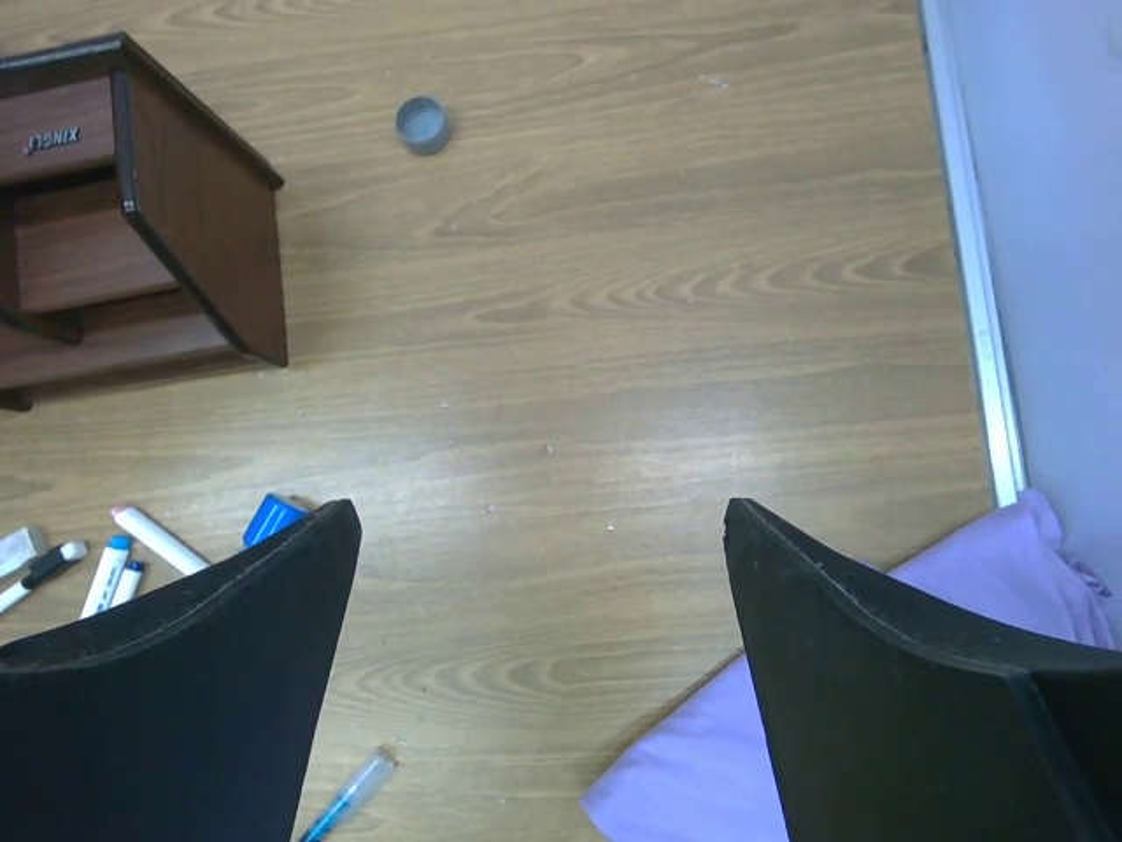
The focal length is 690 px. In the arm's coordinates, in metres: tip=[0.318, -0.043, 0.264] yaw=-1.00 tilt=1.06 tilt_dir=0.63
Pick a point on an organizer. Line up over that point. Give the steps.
Organizer: pixel (165, 183)
Where the gripper would land: (606, 538)
Gap right in the picture ≈ -0.205 m
Gap up in the picture ≈ 0.172 m
Picture right, in the arm's axes = (cos(yaw), sin(yaw)) = (cos(-1.00), sin(-1.00)) = (0.540, -0.841)
Picture up, in the arm's axes = (-sin(yaw), cos(yaw)) = (0.841, 0.540)
Move = gap right * picture right + gap up * picture up = -0.205 * (0.540, -0.841) + 0.172 * (0.841, 0.540) = (0.034, 0.265) m
Target = tip + move = (0.318, -0.043) + (0.034, 0.265) = (0.352, 0.222) m
Length of the move = sqrt(0.034^2 + 0.265^2) = 0.267 m
Lined up already (within 0.02 m)? 0.267 >= 0.02, so no
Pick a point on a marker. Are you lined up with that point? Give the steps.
Marker: pixel (130, 518)
Where the gripper would land: (606, 538)
Gap right in the picture ≈ -0.291 m
Gap up in the picture ≈ 0.016 m
Picture right, in the arm's axes = (cos(yaw), sin(yaw)) = (cos(-1.00), sin(-1.00)) = (0.540, -0.841)
Picture up, in the arm's axes = (-sin(yaw), cos(yaw)) = (0.841, 0.540)
Move = gap right * picture right + gap up * picture up = -0.291 * (0.540, -0.841) + 0.016 * (0.841, 0.540) = (-0.144, 0.253) m
Target = tip + move = (0.318, -0.043) + (-0.144, 0.253) = (0.174, 0.210) m
Length of the move = sqrt((-0.144)^2 + 0.253^2) = 0.291 m
Lined up (within 0.02 m)? 0.291 >= 0.02, so no
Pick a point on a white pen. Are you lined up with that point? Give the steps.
White pen: pixel (114, 556)
Where the gripper would land: (606, 538)
Gap right in the picture ≈ -0.299 m
Gap up in the picture ≈ -0.008 m
Picture right, in the arm's axes = (cos(yaw), sin(yaw)) = (cos(-1.00), sin(-1.00)) = (0.540, -0.841)
Picture up, in the arm's axes = (-sin(yaw), cos(yaw)) = (0.841, 0.540)
Move = gap right * picture right + gap up * picture up = -0.299 * (0.540, -0.841) + (-0.008) * (0.841, 0.540) = (-0.168, 0.247) m
Target = tip + move = (0.318, -0.043) + (-0.168, 0.247) = (0.150, 0.204) m
Length of the move = sqrt((-0.168)^2 + 0.247^2) = 0.299 m
Lined up (within 0.02 m)? 0.299 >= 0.02, so no
